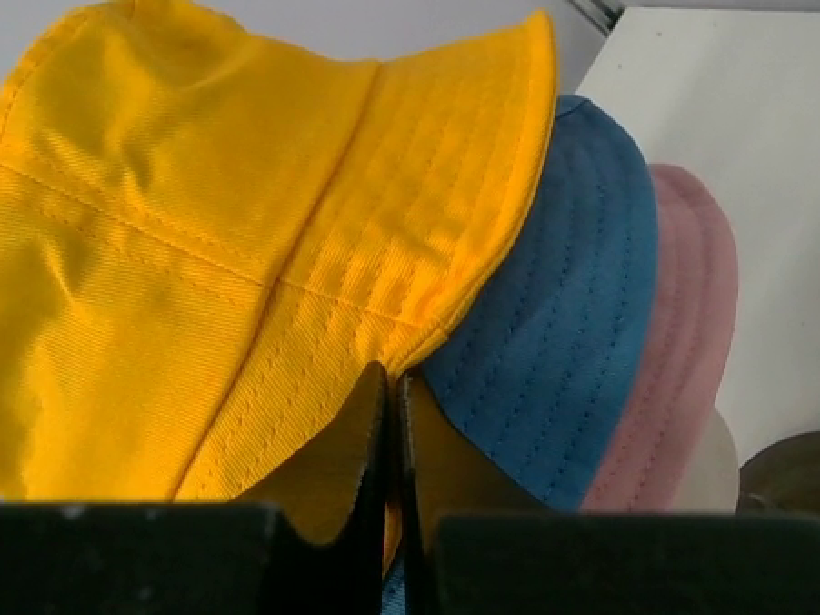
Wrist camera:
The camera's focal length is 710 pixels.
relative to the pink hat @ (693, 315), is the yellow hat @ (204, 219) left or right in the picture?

Left.

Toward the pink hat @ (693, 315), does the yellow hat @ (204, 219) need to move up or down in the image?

Down.

